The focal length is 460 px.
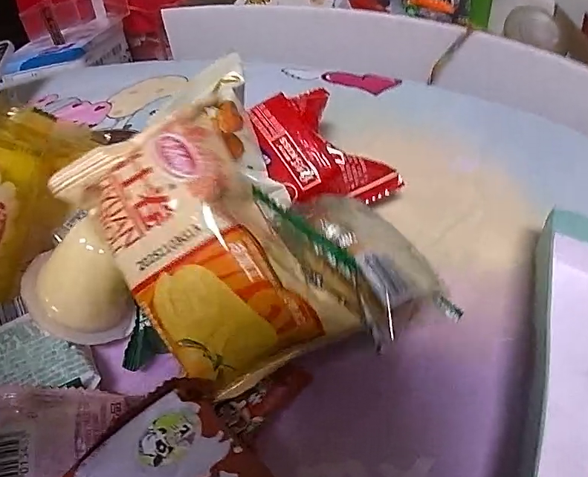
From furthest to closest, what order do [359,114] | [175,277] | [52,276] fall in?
[359,114]
[52,276]
[175,277]

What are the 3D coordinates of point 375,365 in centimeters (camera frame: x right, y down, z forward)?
(3.1, 4.6, 16.2)

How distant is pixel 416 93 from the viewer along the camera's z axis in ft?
1.036

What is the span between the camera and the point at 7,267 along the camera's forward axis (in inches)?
6.16

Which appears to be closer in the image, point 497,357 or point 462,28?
point 497,357

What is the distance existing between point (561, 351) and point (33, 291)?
0.699ft

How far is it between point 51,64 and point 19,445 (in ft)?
1.620

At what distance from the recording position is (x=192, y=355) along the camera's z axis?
122 millimetres

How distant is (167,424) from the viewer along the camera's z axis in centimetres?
10.1

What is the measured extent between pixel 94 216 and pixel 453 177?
7.24 inches

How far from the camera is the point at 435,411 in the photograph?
5.84 inches

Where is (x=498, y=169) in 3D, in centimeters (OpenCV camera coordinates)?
(12.1, -4.7, 25.3)

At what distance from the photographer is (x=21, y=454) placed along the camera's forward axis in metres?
0.100

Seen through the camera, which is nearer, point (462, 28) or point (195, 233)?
point (195, 233)

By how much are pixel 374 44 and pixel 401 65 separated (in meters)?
0.027

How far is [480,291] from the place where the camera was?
0.187 meters

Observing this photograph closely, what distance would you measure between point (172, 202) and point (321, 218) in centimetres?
5.1

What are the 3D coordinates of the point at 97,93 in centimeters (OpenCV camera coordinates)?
(-15.5, -13.1, 34.8)

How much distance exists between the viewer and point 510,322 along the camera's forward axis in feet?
0.578

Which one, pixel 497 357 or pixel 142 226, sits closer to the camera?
pixel 142 226

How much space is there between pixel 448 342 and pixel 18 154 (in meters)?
0.181

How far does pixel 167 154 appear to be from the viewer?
0.137 meters

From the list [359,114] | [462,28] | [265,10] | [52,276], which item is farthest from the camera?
[265,10]
